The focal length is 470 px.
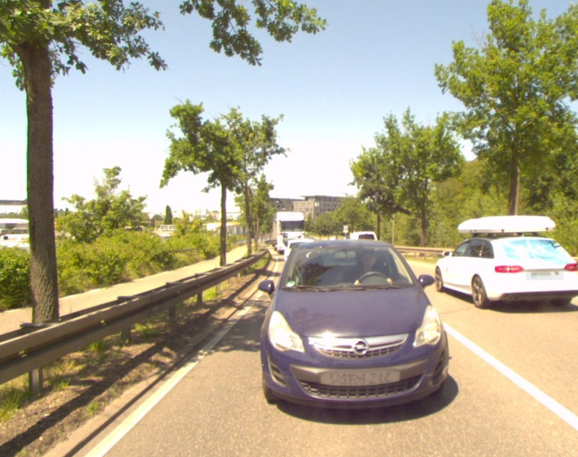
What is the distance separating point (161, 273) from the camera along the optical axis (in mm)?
19562

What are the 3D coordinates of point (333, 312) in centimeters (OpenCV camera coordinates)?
(43, 76, 426)

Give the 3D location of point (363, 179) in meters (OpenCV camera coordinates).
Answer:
(6.82, -4.36, 41.25)

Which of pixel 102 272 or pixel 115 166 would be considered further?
pixel 115 166

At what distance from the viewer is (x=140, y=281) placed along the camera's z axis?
56.0ft

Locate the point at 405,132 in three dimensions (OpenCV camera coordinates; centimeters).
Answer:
(765, -611, 2977)

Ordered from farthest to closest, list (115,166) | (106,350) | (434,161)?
(434,161)
(115,166)
(106,350)

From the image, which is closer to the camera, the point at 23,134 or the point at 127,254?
the point at 23,134

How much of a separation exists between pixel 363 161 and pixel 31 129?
125 ft

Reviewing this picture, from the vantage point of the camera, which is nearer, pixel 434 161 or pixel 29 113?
pixel 29 113

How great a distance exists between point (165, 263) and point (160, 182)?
20.0 ft

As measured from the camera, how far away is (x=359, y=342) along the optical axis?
370 centimetres

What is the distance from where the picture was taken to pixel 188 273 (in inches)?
807

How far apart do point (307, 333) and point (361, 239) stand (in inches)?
1057

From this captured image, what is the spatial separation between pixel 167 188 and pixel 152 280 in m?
3.69

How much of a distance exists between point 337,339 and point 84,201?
22.0 m

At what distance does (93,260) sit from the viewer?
14.0 m

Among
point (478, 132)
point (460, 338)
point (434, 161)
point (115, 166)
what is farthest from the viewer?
point (434, 161)

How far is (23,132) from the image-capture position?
5564 millimetres

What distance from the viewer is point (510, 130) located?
1613 centimetres

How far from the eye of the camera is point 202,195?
17378mm

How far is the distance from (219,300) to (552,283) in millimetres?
7530

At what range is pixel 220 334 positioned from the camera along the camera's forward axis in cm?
829
